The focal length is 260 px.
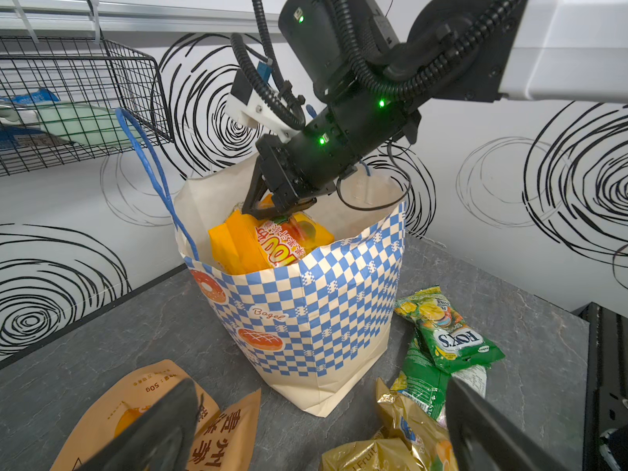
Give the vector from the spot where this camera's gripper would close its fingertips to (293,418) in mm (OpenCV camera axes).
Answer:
(-31, 190, 277)

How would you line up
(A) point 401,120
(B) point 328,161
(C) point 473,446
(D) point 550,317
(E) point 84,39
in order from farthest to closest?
(D) point 550,317 → (E) point 84,39 → (B) point 328,161 → (A) point 401,120 → (C) point 473,446

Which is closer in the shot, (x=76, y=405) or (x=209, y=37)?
(x=76, y=405)

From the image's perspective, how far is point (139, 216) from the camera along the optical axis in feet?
1.741

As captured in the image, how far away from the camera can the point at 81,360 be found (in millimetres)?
429

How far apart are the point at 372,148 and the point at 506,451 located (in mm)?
217

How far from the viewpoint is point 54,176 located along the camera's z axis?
0.421 meters

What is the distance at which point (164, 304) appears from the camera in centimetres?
51.5

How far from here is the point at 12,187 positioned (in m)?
0.395

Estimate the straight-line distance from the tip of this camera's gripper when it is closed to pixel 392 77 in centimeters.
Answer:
19.3

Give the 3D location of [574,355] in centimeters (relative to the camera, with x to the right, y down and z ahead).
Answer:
(46.8, 20.1, 44.9)

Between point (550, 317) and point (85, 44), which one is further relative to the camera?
point (550, 317)

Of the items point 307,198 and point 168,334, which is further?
point 168,334

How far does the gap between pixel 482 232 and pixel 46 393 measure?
2.862 feet

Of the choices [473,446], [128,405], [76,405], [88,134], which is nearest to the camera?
[473,446]

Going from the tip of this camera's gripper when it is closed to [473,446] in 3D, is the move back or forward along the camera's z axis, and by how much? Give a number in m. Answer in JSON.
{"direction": "back", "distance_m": 0.019}

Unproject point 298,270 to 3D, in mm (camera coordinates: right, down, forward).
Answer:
(-13, 29, 228)

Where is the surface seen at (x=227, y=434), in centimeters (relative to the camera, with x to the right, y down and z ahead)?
(-9.7, 21.1, 29.7)

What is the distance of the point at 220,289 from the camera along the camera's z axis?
24.3cm

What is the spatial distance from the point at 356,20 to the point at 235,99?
0.143 metres

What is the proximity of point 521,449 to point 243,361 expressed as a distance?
1.425ft

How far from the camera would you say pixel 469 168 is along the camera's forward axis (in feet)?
1.971

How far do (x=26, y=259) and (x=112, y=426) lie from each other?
12.33 inches

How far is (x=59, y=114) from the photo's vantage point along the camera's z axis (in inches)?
10.21

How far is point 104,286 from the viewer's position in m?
0.529

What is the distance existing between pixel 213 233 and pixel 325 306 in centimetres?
14.8

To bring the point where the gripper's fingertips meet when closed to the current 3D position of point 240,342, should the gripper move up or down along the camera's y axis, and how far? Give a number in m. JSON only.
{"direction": "down", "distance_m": 0.063}
